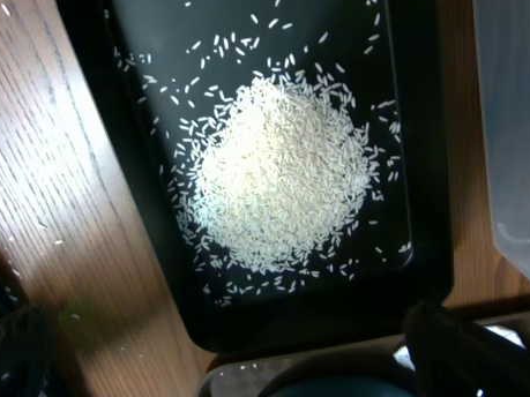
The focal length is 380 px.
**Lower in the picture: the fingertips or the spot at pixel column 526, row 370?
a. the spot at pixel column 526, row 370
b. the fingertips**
a

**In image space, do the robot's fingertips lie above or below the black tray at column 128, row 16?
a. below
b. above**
a

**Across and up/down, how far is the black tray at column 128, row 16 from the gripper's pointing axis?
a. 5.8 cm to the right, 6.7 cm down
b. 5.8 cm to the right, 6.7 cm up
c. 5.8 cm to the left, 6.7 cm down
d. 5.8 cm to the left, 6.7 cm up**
d

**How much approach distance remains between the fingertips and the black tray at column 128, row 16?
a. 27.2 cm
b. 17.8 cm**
b

